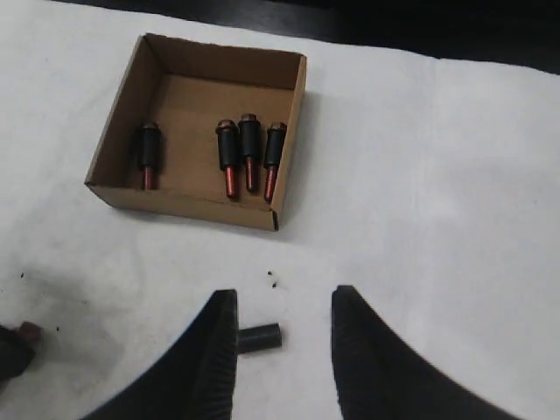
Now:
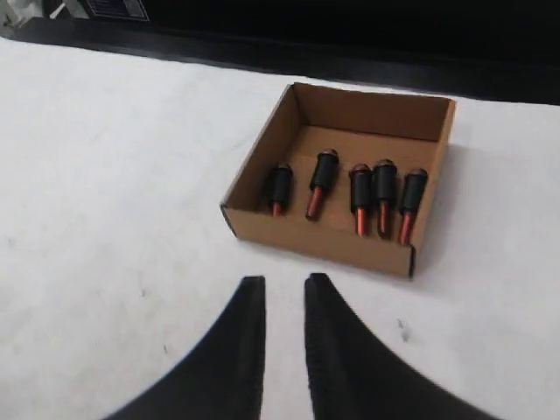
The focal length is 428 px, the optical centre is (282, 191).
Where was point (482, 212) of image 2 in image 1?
[333, 159]
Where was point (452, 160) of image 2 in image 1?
[309, 107]
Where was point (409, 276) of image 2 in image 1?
[275, 229]
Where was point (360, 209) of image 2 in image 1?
[228, 168]
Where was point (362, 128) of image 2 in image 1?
[225, 77]
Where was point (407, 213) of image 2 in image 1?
[270, 168]
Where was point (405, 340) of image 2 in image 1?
[274, 287]
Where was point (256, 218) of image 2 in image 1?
[127, 194]
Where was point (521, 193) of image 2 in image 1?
[365, 138]
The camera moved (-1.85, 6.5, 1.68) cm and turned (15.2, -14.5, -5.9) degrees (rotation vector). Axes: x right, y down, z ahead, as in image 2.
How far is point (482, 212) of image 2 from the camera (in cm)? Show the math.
Match in image 1: (333, 159)
Lens distortion: small
Without the rotation = (333, 159) rotated by (-15.2, 14.5, 5.9) degrees = (448, 288)
Disparity in y = 288 - 212 = 76 px
Pixels from centre = 288 - 191 = 97 px
Depth = (focal length · move down - pixels from centre · move ahead) / disparity = (428 · 6.5 - 97 · 1.68) / 76 = (2782 - 162.96) / 76 = 2619.04 / 76 = 34.5 cm
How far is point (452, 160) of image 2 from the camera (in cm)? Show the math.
Match in image 1: (309, 107)
Lens distortion: small
Without the rotation = (309, 107) rotated by (-15.2, 14.5, 5.9) degrees = (424, 230)
Disparity in y = 230 - 160 = 70 px
Pixels from centre = 230 - 191 = 39 px
Depth = (focal length · move down - pixels from centre · move ahead) / disparity = (428 · 6.5 - 39 · 1.68) / 70 = (2782 - 65.52) / 70 = 2716.48 / 70 = 38.8 cm
